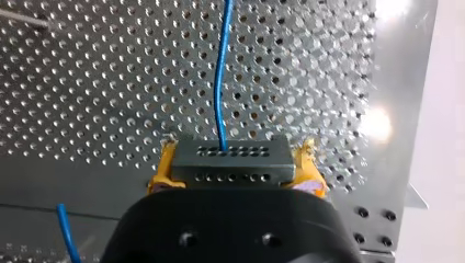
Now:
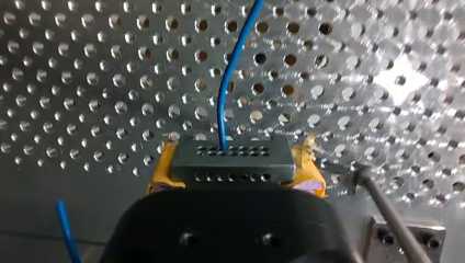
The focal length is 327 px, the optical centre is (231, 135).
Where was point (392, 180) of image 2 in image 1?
hidden
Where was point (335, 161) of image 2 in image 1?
hidden
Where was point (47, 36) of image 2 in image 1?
[87, 76]
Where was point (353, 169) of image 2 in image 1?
hidden
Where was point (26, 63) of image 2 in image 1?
[71, 91]
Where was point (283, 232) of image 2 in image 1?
on the gripper
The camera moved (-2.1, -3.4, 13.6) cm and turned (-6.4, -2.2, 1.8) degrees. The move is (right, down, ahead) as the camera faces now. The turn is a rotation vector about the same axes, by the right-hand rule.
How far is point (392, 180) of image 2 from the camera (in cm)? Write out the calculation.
Match in image 1: hidden, so can't triangulate
Depth ≈ 23.0 cm
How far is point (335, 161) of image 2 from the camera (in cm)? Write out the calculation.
Match in image 1: hidden, so can't triangulate
Depth ≈ 23.3 cm
